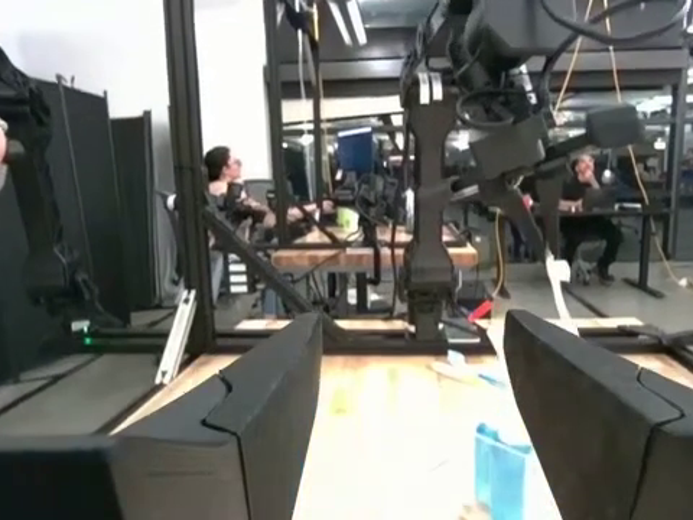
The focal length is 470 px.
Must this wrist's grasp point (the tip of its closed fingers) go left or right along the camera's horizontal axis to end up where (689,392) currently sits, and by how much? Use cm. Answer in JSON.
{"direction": "right", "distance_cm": 3.3}

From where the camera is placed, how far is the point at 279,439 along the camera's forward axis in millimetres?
75

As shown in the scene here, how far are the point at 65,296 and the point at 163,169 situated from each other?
3072mm

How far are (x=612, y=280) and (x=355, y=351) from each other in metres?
4.306

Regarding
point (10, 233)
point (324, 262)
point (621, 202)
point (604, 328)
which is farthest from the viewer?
point (621, 202)

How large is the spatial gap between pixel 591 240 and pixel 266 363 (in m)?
4.299

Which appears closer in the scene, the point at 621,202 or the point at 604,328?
the point at 604,328

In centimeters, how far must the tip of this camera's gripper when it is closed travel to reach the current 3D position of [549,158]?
30.7

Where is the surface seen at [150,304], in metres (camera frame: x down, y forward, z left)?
(0.334, 3.667, 1.476)

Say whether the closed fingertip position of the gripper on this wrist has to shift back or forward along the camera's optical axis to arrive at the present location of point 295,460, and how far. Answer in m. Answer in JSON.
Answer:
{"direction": "back", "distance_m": 0.024}

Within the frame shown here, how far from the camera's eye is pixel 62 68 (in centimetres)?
348.3

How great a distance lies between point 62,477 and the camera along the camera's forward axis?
1.47 inches

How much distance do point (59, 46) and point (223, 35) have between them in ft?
3.748

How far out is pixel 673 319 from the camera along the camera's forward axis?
3.106 m

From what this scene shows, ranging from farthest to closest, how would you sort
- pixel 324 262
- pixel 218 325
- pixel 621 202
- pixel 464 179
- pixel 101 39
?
pixel 621 202 → pixel 101 39 → pixel 324 262 → pixel 218 325 → pixel 464 179

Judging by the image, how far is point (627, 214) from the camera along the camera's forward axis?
3.666 m

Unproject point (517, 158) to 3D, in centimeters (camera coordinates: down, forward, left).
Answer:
(-7.3, 33.1, -12.3)

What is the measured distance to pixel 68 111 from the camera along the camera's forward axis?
10.055 feet

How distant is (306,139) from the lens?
11.546ft

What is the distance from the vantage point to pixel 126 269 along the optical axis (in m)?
3.570

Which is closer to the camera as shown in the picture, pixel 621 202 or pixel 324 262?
pixel 324 262

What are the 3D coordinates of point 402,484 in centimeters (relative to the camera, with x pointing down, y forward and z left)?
(20.3, 42.3, -5.1)

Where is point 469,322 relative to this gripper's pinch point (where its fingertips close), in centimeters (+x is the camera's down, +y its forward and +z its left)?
(8.9, 68.1, -19.3)

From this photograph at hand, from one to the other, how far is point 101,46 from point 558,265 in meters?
3.985

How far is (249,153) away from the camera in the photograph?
3.602m

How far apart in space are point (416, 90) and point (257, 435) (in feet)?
1.977
